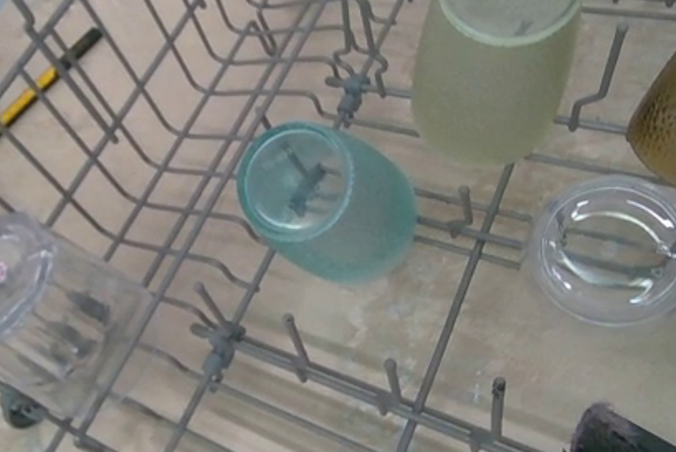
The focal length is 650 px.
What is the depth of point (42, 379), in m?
0.306
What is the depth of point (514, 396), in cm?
33.2
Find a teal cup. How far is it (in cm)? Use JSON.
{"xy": [331, 206], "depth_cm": 27.9}
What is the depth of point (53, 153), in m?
0.537
